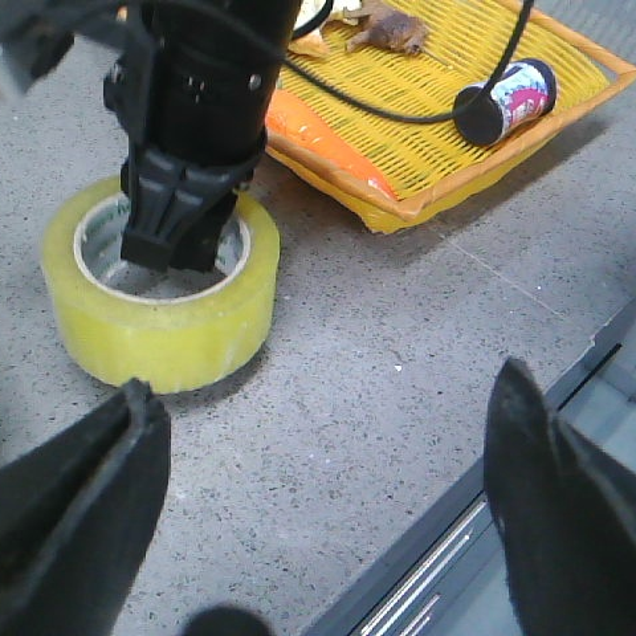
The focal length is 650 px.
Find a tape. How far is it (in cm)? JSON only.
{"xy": [174, 331], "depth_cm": 29.4}
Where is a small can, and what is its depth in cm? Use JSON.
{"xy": [524, 93], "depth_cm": 50.1}
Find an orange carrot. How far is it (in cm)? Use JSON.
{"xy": [292, 118], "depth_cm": 46.8}
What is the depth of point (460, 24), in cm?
59.7
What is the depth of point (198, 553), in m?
0.295
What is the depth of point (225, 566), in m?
0.291
